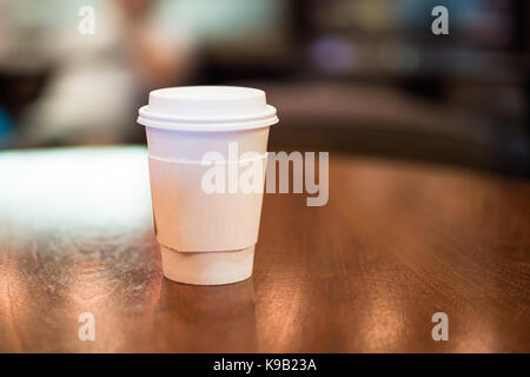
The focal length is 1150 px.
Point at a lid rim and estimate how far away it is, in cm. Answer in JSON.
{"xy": [207, 125], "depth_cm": 72.7}
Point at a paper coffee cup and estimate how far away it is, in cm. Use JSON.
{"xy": [194, 183], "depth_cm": 74.1}
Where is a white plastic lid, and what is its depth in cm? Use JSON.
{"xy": [207, 108], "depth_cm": 72.9}
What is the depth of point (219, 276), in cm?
76.3
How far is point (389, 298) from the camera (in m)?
0.75
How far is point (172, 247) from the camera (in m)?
0.76
